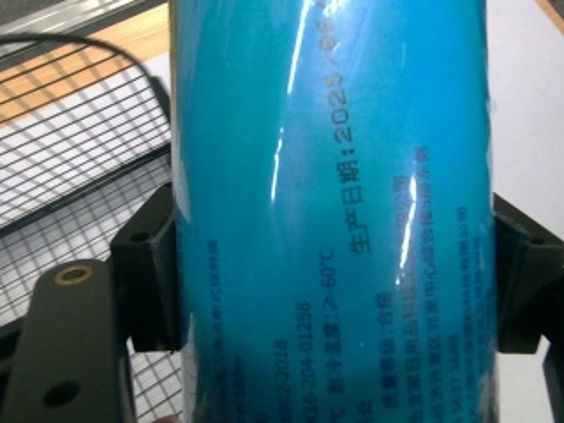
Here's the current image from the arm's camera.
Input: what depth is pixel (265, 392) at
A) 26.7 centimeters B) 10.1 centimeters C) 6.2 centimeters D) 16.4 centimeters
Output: C) 6.2 centimeters
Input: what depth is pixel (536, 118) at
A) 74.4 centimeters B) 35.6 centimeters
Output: B) 35.6 centimeters
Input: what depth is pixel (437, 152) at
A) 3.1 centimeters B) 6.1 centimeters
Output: B) 6.1 centimeters
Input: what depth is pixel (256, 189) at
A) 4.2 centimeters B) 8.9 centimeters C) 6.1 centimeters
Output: C) 6.1 centimeters
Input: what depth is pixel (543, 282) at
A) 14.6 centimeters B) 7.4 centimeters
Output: B) 7.4 centimeters
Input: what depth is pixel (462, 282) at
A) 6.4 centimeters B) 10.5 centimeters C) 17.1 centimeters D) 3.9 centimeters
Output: A) 6.4 centimeters
